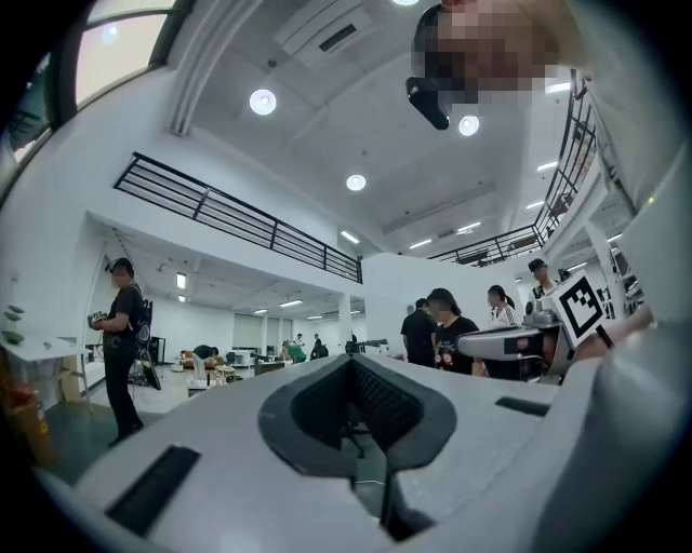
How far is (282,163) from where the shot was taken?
3861mm

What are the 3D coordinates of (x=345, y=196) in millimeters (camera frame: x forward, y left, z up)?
(5924, 74, 3068)

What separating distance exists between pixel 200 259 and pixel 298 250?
2210 mm

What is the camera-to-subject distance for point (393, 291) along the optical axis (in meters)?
4.649

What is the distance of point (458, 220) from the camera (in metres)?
7.172

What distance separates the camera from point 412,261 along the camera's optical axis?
4.557 metres

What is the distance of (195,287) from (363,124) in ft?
22.498

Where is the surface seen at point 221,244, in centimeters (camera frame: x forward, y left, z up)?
(232.2, 211.7, 51.8)

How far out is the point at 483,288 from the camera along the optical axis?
11.127 feet

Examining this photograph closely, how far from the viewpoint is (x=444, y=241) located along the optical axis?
850.3 cm

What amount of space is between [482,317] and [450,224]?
19.464ft

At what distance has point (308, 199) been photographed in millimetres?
4574

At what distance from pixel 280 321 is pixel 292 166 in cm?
693.6

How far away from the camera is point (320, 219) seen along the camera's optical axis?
508.1 centimetres

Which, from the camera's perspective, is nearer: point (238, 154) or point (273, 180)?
point (238, 154)

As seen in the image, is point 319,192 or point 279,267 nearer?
point 279,267

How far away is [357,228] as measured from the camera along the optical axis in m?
6.205

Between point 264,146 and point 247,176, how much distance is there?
1119mm

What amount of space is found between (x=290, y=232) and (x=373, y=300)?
3.113m

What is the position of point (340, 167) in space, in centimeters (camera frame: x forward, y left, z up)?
(473.4, 23.7, 349.3)

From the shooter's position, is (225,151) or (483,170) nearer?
(225,151)
